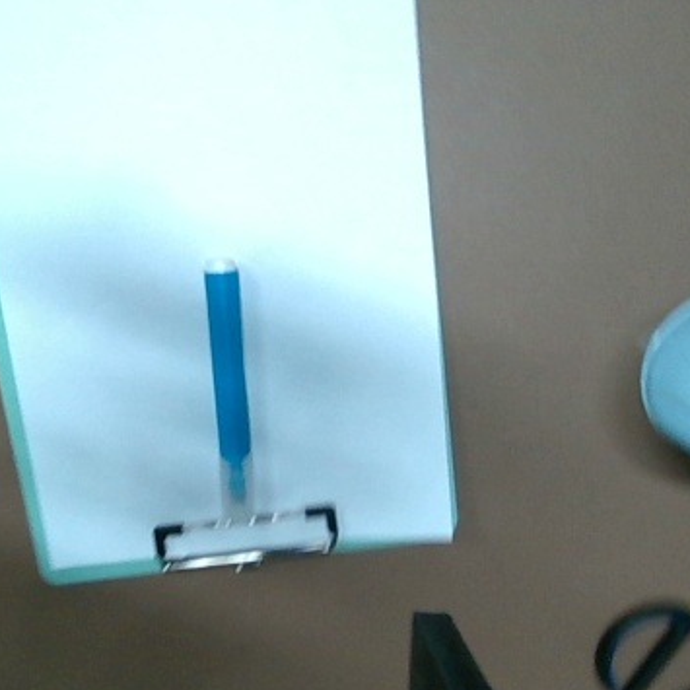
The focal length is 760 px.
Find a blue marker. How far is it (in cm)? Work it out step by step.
Position in the image: (224, 296)
Endpoints: (220, 261), (241, 511)
Span in pixels = sqrt((241 - 220)^2 + (511 - 261)^2) = 251 px
Physical span: about 12.8 cm
Depth = focal length * physical span / span in pixels = 760 * 12.8 / 251 = 38.8 cm
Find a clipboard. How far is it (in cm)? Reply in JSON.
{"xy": [175, 96], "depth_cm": 34.7}
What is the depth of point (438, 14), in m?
0.339
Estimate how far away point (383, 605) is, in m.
0.403
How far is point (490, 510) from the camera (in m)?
0.390
